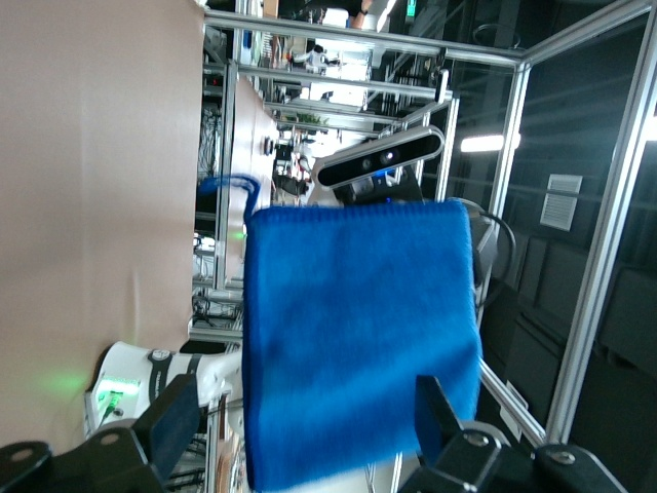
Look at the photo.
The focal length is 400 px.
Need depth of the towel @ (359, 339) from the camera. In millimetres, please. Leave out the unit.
193
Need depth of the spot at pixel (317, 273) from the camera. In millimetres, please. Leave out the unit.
195
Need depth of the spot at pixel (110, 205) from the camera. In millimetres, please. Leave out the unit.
854
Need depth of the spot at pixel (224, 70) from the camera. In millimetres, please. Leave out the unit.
2016
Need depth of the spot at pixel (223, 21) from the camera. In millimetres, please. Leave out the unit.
1327
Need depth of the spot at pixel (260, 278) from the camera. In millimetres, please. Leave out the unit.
187
